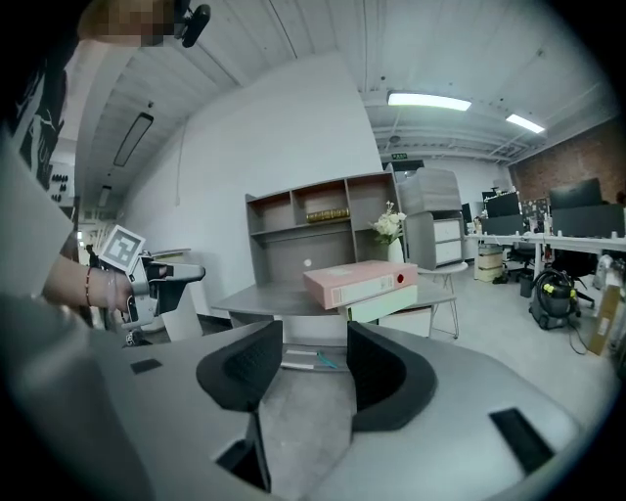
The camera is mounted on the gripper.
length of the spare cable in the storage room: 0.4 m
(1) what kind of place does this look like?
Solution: an office or workshop space
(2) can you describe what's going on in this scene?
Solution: a gripper with black jaws is facing a grey desk that has a shelf unit, a vase of pale flowers and a couple of stacked binders on it. on the left, someone's hand is holding another device with a square marker on it. more desks with monitors are off to the right, near a brick wall.
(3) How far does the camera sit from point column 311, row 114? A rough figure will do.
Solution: 85 cm from the camera.
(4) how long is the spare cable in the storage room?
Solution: 0.4 m
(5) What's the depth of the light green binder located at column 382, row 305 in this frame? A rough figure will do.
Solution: Close to 37 cm.
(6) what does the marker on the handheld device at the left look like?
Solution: it's a square black and white pattern, a bit like a simple qr code.
